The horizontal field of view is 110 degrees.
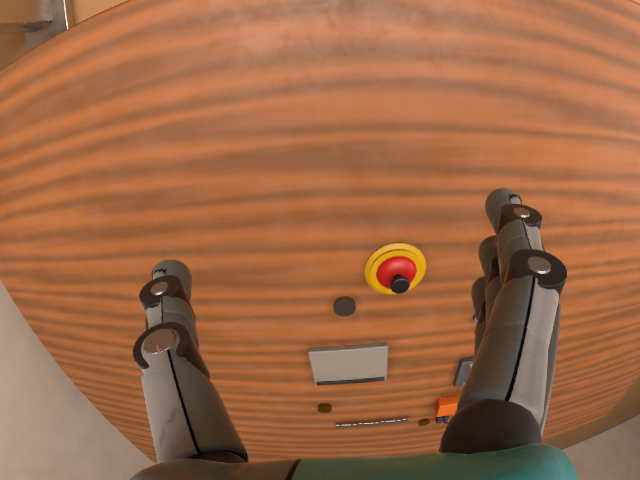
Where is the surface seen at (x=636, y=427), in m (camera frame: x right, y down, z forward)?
(4.823, 2.857, 2.823)

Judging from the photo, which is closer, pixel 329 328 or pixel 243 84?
pixel 243 84

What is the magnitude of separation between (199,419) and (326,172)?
0.42 m

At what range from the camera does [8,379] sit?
98.7 centimetres

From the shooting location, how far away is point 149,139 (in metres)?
0.43

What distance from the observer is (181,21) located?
34.6 centimetres

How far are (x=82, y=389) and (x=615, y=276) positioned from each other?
154.9cm

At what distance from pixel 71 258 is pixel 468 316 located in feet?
2.66

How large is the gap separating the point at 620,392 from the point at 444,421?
948mm

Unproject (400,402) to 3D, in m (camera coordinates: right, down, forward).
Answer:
(0.205, 0.413, 0.761)

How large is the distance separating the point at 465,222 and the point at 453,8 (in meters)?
0.32

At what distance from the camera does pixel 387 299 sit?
57.8cm

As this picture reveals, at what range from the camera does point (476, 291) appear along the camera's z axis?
121 mm

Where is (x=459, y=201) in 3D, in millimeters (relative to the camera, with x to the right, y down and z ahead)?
(214, -59, 477)

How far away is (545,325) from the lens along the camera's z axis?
0.05 metres

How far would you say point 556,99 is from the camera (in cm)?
38.3

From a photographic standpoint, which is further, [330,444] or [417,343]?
[330,444]

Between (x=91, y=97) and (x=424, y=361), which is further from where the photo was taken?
(x=424, y=361)

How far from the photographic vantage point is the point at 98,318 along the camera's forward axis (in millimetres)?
633

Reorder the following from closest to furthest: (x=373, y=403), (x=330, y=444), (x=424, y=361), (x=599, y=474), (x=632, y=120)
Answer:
(x=632, y=120) → (x=424, y=361) → (x=373, y=403) → (x=330, y=444) → (x=599, y=474)

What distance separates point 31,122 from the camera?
401 millimetres

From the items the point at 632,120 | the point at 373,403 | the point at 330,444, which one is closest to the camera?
the point at 632,120

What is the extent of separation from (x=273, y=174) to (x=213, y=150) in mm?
93
